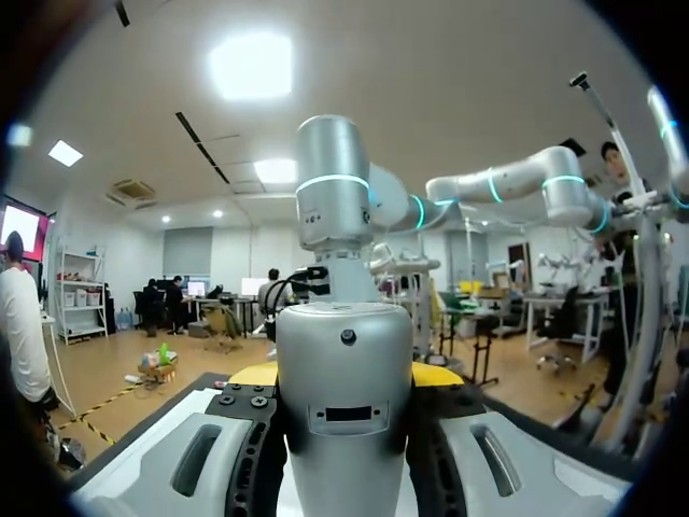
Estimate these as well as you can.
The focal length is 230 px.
1. Is the surface at <490, 265> at a shallower depth than the surface at <256, 184>? Write 1 for yes and 0 for no.
0
2. What's the z-distance of the surface at <388, 219> from the camera? Use a full sentence.
The surface at <388, 219> appears at a camera distance of 0.36 m.
3. Camera-wise, the surface at <157, 289> or the surface at <528, 148>, which is closer? Use a full sentence.
In this photo, of the surface at <157, 289> and the surface at <528, 148>, the one closer to the camera is the surface at <528, 148>.
4. whats closer to the camera the surface at <251, 176> or the surface at <271, 239>
Use a full sentence.
Comparing the surface at <251, 176> and the surface at <271, 239>, the smaller distance from the camera belongs to the surface at <251, 176>.
5. need distance the surface at <251, 176> to the surface at <490, 265>
Use a full sentence.
The real-world distance between the surface at <251, 176> and the surface at <490, 265> is approximately 4.71 m.
